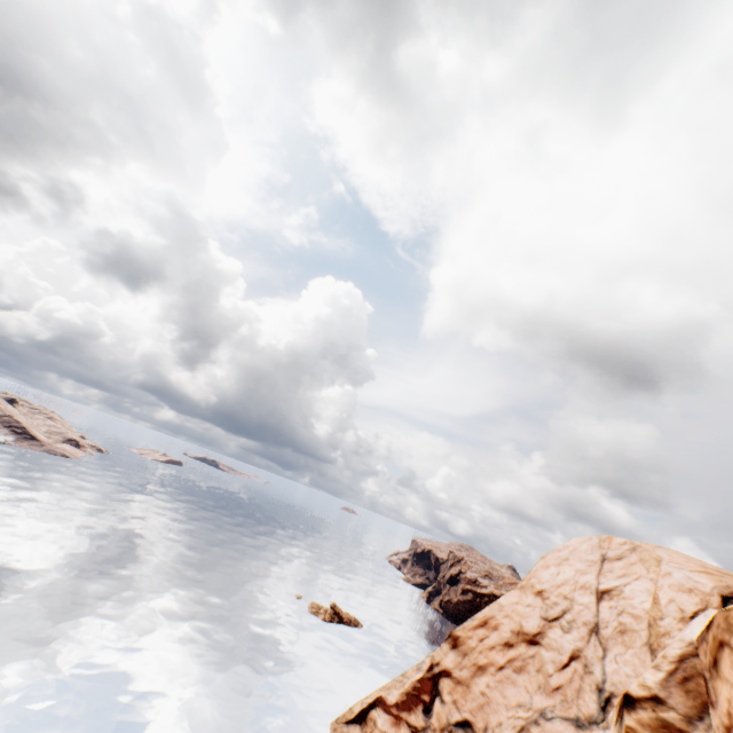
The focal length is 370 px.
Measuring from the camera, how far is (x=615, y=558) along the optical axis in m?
38.8

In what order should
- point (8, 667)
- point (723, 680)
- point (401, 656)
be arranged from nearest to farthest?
point (723, 680) → point (8, 667) → point (401, 656)

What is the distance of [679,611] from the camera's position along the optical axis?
26.9 m

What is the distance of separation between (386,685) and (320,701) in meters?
7.88

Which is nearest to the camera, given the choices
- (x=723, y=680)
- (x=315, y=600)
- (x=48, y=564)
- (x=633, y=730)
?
(x=723, y=680)

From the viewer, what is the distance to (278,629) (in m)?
54.7

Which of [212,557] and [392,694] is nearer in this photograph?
[392,694]

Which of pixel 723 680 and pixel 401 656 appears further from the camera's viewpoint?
pixel 401 656

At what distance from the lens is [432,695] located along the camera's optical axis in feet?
131

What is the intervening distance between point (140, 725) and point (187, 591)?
28.2m

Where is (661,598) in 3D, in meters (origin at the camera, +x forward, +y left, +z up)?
(28.91, -23.26, -18.29)

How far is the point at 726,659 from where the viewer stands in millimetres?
9844

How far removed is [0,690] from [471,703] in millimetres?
40930

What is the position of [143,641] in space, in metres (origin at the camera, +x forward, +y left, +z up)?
(40.12, 24.39, -30.16)

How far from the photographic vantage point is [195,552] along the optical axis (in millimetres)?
73938

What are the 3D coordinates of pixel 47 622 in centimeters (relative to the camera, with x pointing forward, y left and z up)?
(3756, 3269, -2624)

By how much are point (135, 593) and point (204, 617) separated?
980 cm

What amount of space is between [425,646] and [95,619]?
55953 mm

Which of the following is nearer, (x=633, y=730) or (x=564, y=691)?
(x=633, y=730)

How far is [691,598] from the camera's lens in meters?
26.9

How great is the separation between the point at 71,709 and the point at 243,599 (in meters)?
33.8

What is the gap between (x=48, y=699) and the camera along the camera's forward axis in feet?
94.7

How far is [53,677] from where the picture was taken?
102 ft
